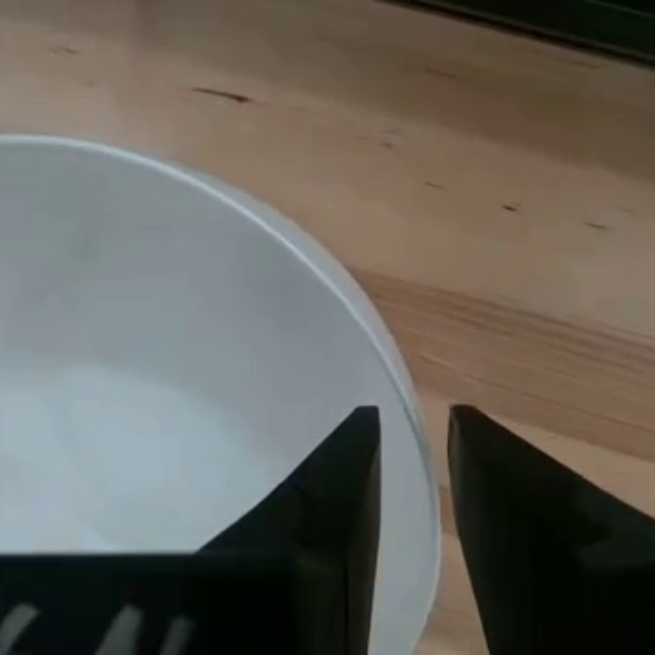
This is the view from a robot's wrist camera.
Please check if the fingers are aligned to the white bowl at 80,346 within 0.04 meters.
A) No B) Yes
A
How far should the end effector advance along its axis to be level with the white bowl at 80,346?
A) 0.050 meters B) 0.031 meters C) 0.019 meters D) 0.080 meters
D
